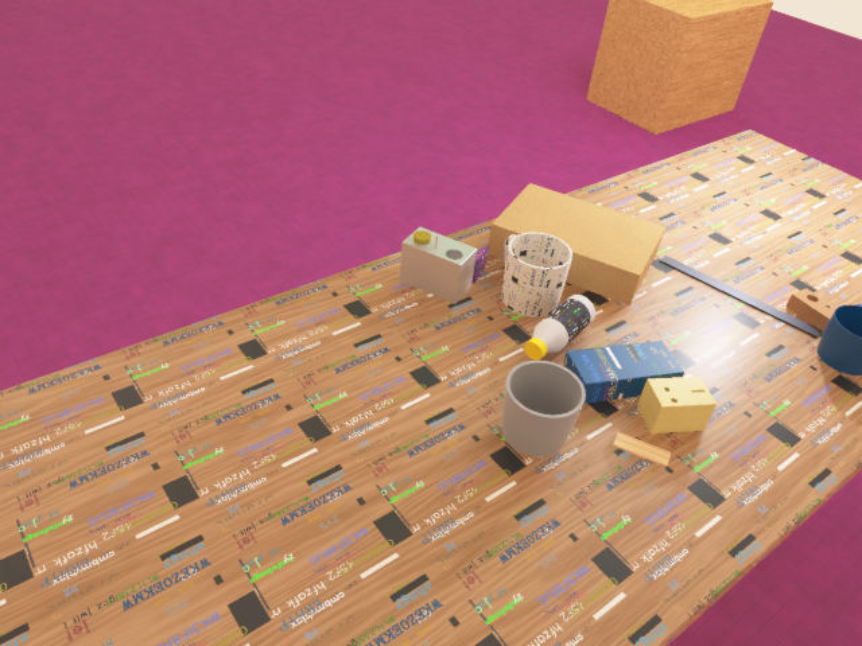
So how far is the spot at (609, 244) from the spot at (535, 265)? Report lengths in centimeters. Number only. 13
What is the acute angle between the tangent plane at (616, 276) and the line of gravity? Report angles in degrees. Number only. 1
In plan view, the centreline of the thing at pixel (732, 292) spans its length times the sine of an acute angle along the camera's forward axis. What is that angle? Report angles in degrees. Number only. 42
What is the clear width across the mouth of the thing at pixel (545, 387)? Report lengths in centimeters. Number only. 9
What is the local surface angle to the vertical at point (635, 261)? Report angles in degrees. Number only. 90
